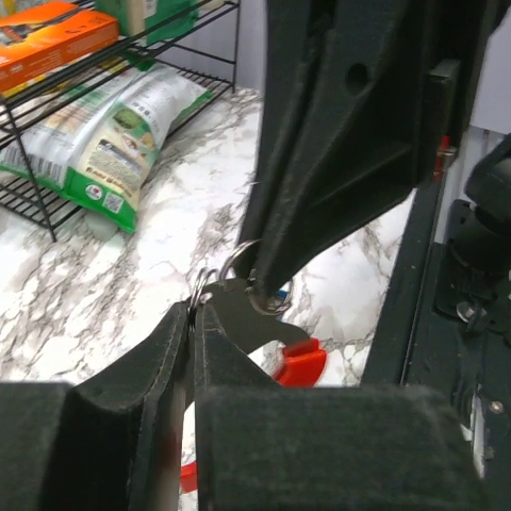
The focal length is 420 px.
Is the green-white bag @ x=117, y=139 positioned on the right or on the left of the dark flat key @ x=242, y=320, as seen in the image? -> Left
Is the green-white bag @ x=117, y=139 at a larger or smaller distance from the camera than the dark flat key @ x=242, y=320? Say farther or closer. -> Farther
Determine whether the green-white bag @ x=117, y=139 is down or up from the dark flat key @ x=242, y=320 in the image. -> Up
